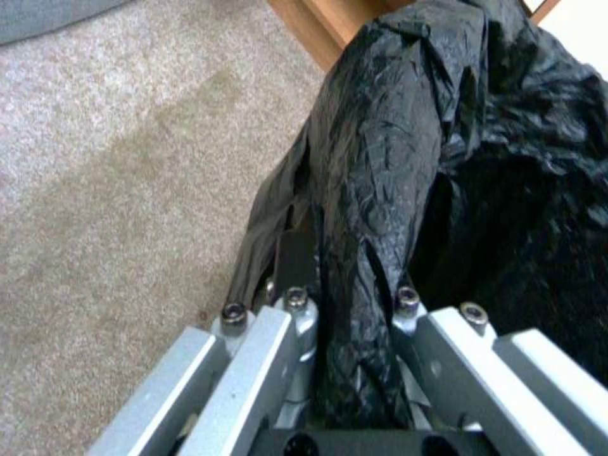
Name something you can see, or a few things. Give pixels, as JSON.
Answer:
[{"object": "black bag", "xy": [368, 208]}]

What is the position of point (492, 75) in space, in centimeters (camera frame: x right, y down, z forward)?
(10.0, -6.1, 16.4)

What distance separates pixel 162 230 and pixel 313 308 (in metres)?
0.271

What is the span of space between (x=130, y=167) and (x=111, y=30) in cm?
15.6

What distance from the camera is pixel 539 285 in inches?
8.00

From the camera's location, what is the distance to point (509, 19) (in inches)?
5.98

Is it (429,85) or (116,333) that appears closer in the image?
(429,85)

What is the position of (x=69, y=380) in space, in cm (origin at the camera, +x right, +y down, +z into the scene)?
(-18.5, 9.0, 23.7)

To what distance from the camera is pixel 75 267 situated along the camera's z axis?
267mm

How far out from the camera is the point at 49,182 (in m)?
0.281

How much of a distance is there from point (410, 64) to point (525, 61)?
8.3cm

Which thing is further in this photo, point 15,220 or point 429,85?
point 15,220

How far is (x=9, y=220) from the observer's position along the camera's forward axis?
0.254m

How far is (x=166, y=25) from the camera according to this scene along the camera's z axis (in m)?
0.433

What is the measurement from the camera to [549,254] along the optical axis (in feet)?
0.645

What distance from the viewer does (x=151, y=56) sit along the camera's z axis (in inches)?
15.65

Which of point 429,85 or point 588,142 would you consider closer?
point 429,85

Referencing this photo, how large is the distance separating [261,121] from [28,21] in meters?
0.269
